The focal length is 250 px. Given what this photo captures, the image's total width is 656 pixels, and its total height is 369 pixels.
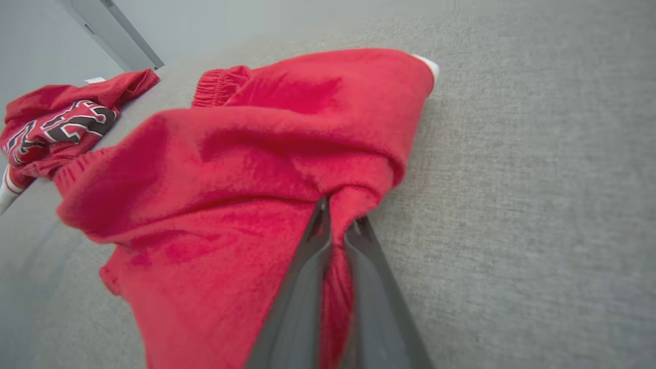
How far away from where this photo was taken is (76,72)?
769 mm

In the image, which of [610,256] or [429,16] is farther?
[429,16]

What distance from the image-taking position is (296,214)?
0.111 metres

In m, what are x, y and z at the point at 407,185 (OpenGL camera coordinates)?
(0.036, -0.001, -0.116)

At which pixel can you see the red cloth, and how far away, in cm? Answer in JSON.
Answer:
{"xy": [246, 164], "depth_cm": 11.1}

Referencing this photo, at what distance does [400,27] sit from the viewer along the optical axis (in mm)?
213

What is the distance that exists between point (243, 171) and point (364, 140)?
0.055 metres

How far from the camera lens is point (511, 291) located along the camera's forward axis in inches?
3.21

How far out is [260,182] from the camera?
112 mm

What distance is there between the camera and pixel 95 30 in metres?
0.796

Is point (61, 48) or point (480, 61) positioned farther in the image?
point (61, 48)

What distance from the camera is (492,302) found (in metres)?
0.082

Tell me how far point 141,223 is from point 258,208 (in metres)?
0.060

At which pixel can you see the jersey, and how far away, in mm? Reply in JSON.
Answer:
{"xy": [57, 118], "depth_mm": 293}

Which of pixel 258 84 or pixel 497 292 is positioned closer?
pixel 497 292

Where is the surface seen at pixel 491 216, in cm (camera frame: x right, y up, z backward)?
(6.3, -1.2, -9.7)

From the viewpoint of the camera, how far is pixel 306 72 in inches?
4.56

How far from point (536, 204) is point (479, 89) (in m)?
0.072

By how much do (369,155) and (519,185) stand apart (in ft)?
0.202
